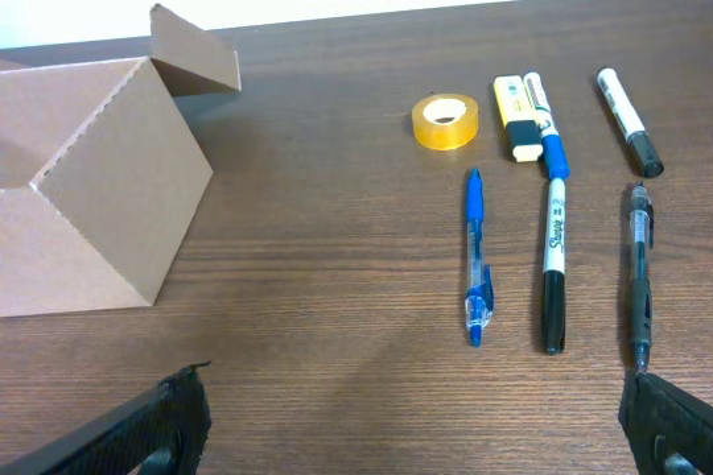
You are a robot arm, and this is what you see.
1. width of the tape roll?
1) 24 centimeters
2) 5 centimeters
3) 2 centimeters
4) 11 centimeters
2
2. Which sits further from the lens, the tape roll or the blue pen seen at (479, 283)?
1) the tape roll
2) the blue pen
1
